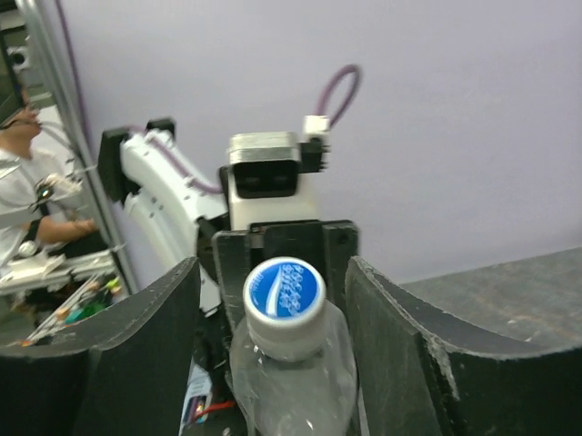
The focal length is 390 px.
- Relative to the photo, should the bottle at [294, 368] be pushed down or up so it arrives at the white cap at [285, 290]?
- up
- Does the white cap at [285, 290] have a width larger than 0.43 inches?
- yes
